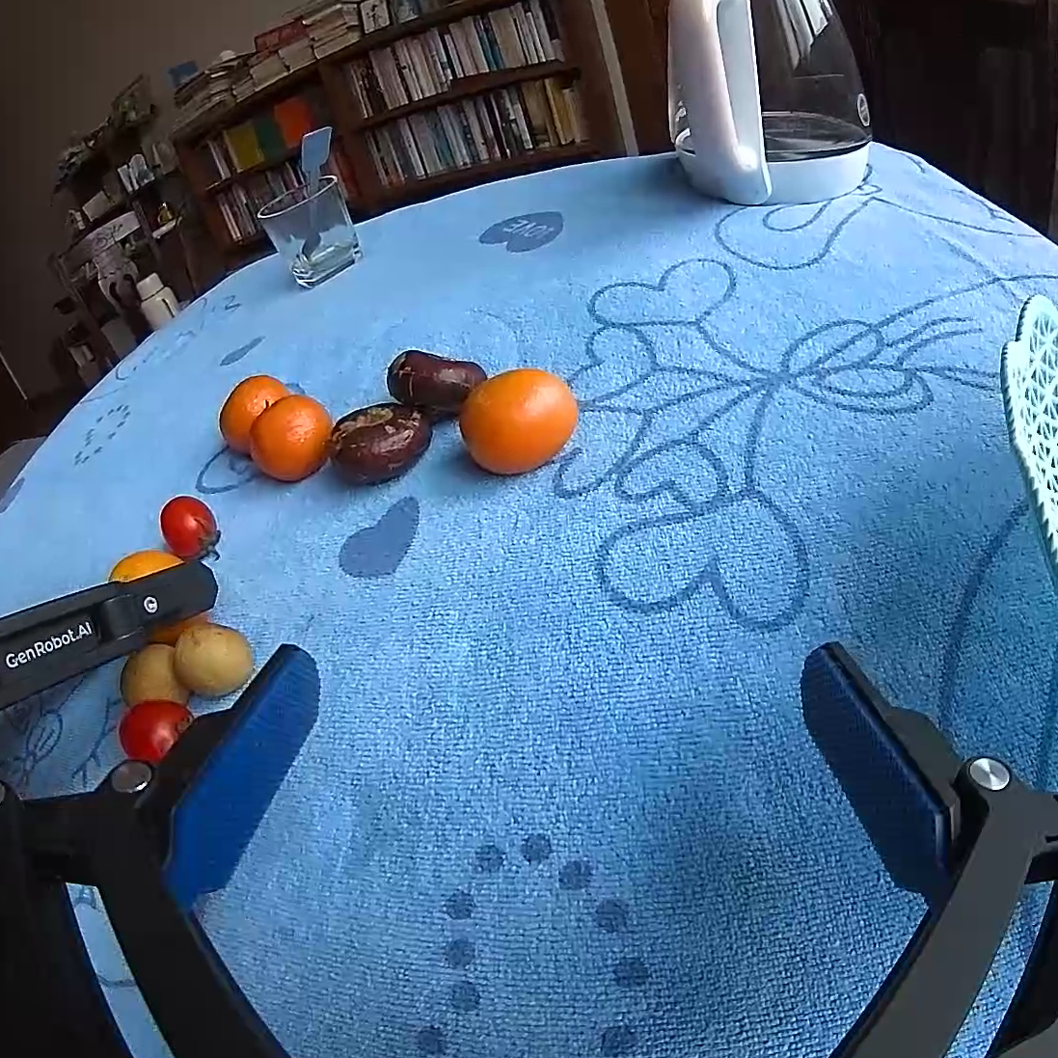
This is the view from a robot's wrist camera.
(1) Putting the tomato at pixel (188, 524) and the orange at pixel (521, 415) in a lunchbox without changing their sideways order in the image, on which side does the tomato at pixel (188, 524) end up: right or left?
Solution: left
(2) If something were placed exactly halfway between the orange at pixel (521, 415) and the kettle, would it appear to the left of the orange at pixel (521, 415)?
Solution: no
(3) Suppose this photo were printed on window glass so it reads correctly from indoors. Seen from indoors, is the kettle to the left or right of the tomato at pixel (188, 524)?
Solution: right
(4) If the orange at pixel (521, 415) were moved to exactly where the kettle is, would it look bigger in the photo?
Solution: no
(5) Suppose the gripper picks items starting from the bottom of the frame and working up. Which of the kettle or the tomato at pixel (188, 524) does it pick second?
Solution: the kettle
